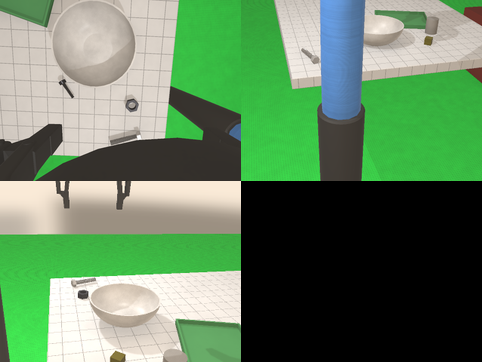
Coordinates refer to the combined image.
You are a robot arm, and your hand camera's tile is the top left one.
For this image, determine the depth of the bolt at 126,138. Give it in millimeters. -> 348mm
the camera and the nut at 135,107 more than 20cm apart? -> yes
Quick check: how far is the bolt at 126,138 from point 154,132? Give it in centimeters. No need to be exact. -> 7cm
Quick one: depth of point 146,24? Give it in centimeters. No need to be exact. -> 32cm
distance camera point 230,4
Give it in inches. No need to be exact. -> 43in
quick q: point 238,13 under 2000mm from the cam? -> yes
